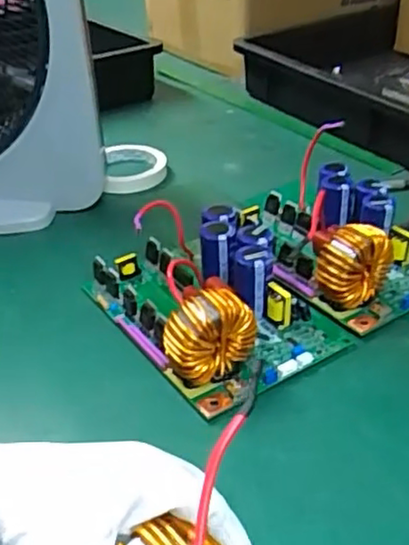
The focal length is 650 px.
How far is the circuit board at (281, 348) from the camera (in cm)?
52.1
